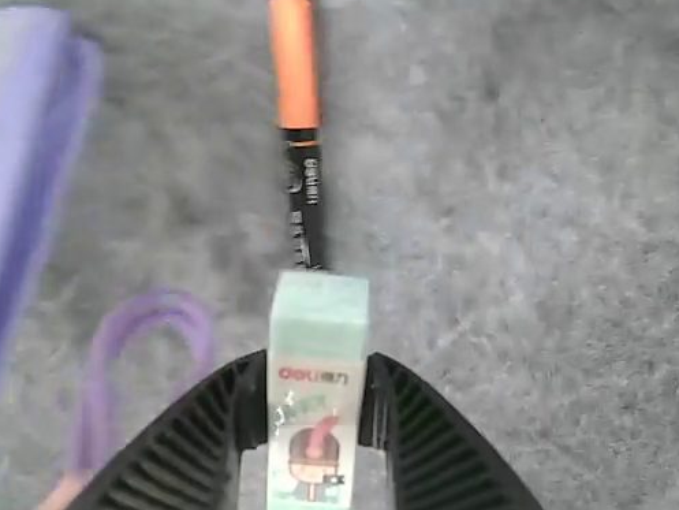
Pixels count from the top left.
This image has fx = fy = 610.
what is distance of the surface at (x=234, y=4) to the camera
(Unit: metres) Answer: 0.201 metres.
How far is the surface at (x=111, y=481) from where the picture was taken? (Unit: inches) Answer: 3.4 inches.
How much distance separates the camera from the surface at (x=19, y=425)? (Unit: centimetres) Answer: 25.6 centimetres.
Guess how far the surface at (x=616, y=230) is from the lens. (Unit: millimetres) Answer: 217 millimetres.
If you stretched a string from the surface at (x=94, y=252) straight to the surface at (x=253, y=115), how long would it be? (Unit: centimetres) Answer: 7.9 centimetres.
